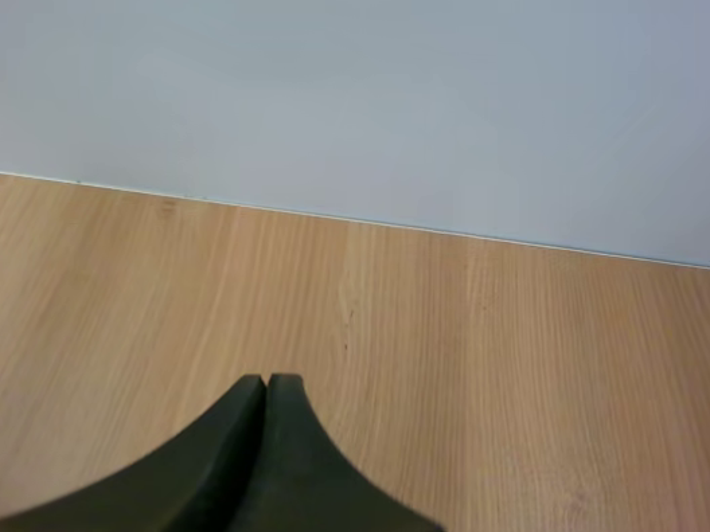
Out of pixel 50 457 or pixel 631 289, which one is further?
pixel 631 289

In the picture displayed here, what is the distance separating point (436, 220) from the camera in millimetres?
360

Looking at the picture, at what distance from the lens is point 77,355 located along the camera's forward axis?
303 millimetres

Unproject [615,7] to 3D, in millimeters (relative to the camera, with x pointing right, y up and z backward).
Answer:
(110, 110, -222)

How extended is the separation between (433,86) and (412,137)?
3.7 centimetres

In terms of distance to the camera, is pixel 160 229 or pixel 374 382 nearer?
pixel 374 382

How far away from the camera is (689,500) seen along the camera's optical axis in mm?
285

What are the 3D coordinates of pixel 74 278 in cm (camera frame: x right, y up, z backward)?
(-18.4, -0.8, -33.1)

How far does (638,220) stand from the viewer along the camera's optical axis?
0.336m

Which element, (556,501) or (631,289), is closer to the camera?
(556,501)

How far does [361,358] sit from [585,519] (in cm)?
14.3

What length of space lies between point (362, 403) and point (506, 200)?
15.5 centimetres

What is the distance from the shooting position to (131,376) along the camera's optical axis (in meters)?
0.298

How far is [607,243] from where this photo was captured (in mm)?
360

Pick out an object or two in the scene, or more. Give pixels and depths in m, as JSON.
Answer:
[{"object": "wooden counter", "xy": [541, 372], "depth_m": 0.318}]

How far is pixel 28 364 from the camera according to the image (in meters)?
0.298

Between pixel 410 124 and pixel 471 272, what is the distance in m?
0.116

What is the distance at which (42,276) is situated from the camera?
0.330 meters
